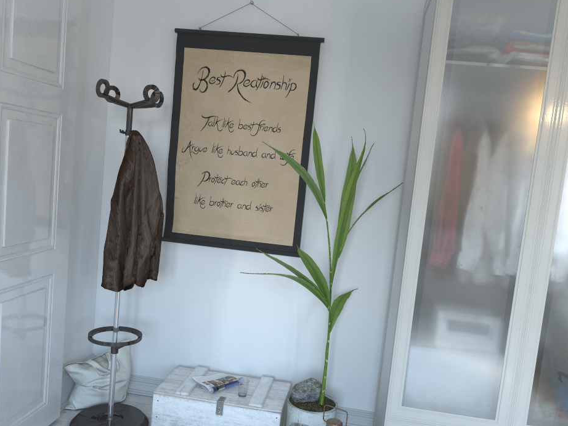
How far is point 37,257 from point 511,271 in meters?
3.39

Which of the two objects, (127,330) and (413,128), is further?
(127,330)

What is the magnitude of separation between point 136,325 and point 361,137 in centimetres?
163

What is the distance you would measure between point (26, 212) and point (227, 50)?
51.1 inches

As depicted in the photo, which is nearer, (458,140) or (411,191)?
(411,191)

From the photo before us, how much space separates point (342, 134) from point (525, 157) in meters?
2.11

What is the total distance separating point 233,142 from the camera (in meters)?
2.90

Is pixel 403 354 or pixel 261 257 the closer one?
pixel 403 354

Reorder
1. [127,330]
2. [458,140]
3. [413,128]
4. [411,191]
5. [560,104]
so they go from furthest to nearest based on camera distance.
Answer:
[458,140] → [127,330] → [413,128] → [411,191] → [560,104]

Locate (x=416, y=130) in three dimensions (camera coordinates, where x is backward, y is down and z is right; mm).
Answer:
(-2346, -353, 565)

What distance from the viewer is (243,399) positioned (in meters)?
2.65

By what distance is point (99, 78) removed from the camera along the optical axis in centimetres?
291

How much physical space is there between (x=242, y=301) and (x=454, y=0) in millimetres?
4042

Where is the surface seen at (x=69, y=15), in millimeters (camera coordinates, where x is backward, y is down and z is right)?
(-2421, -867, -938)

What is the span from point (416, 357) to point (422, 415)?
219 cm

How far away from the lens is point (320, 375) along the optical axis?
2959 mm

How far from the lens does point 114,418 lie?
269cm

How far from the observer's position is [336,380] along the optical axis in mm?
2946

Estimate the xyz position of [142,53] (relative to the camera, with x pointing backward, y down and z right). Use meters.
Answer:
(-2.98, -0.86, -0.77)

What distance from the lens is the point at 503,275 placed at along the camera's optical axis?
13.4 feet

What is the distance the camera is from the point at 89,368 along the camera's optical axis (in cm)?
284

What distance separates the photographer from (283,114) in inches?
112

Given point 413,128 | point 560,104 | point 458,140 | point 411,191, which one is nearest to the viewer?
point 560,104
